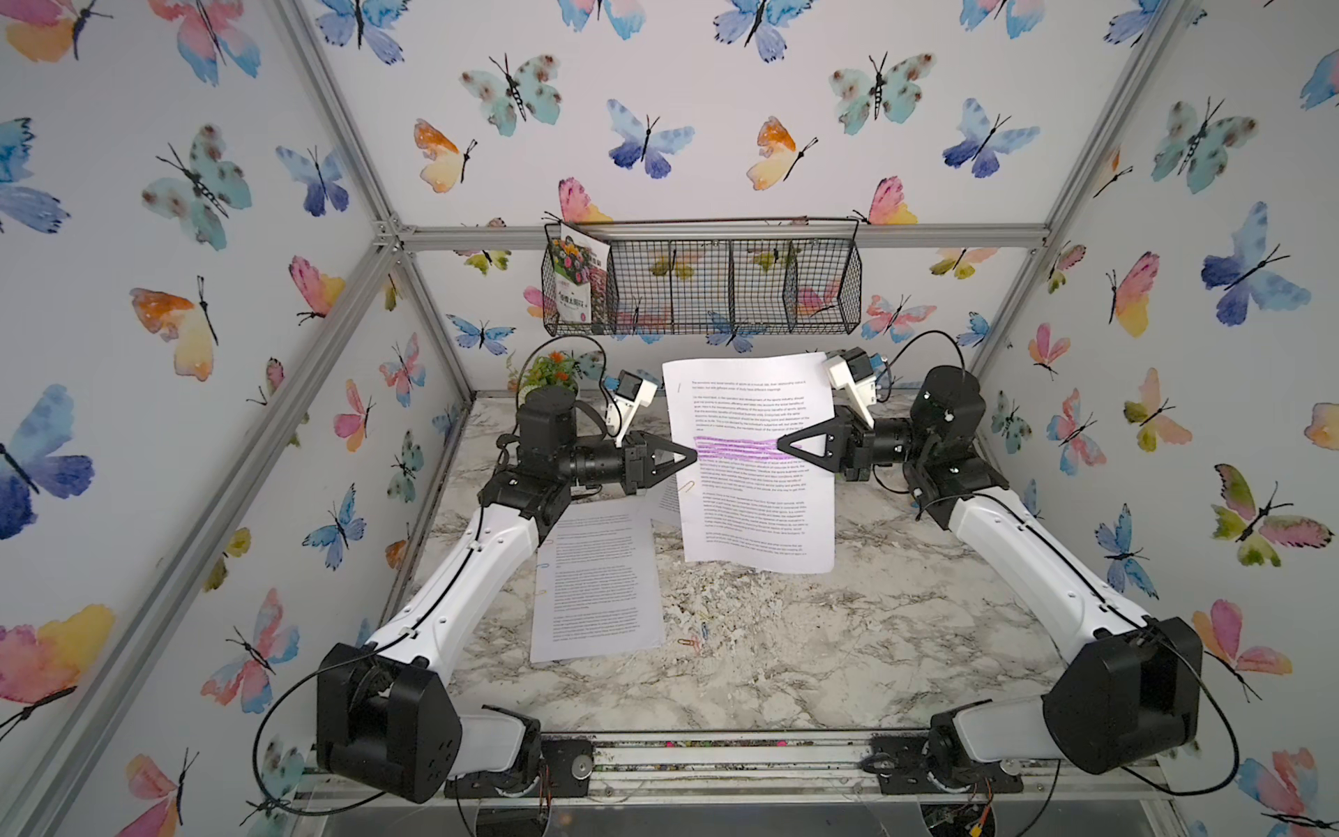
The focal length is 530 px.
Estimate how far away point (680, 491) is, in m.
0.72
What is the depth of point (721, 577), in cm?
94.4
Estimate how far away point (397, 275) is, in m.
0.99
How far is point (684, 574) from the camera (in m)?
0.95
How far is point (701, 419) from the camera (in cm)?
67.5
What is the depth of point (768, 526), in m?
0.70
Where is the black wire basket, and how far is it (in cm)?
(658, 277), 99.4 cm
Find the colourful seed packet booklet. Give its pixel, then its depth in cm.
(574, 270), 91.6 cm
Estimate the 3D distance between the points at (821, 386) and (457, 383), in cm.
90.6
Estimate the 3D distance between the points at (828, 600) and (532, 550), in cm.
56.7
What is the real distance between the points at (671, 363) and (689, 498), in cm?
19.1
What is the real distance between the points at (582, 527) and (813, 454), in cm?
52.4
